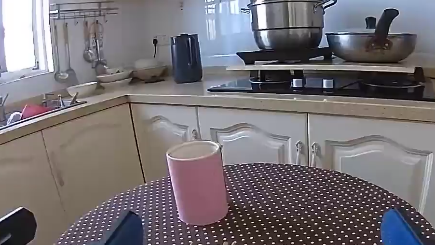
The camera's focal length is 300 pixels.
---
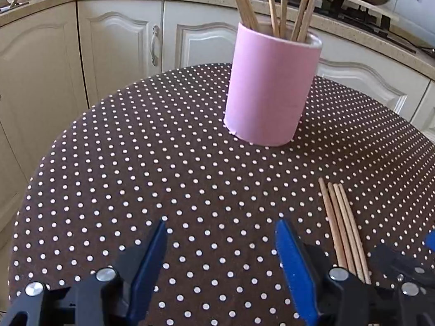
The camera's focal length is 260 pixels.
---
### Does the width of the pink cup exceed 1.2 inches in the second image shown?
yes

